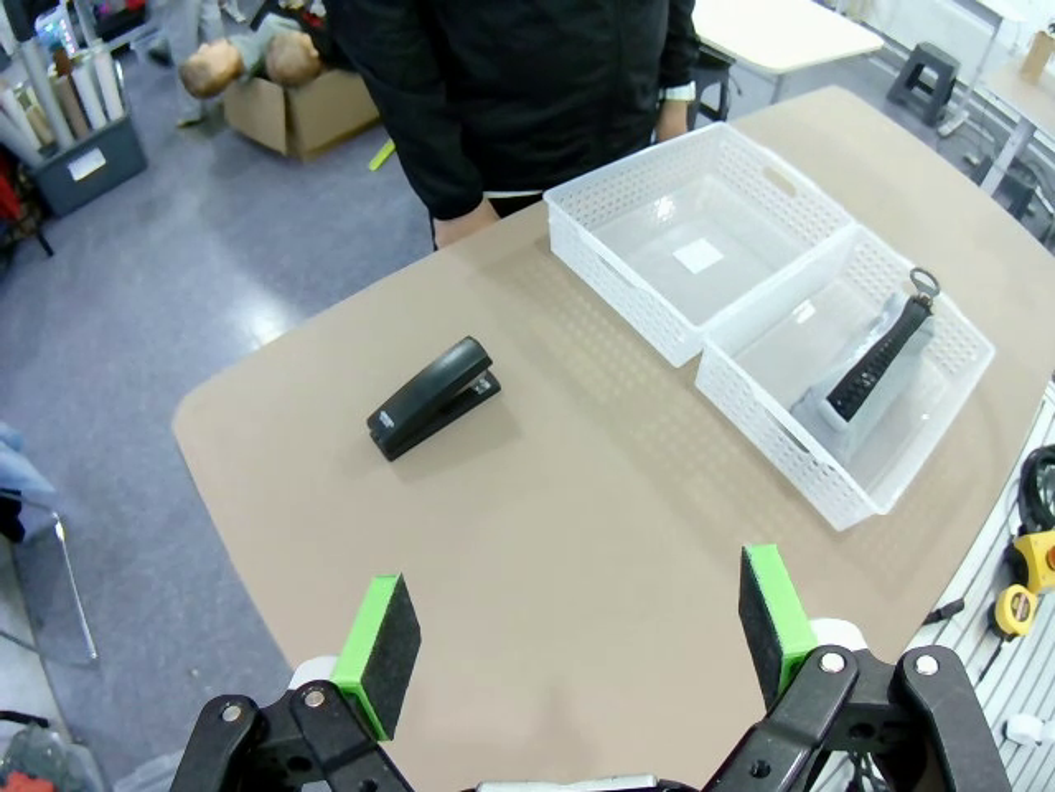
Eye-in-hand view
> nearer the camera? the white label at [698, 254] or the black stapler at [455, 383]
The black stapler.
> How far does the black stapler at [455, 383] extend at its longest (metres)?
0.114 m.
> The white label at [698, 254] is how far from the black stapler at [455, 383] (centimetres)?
32.9 cm.
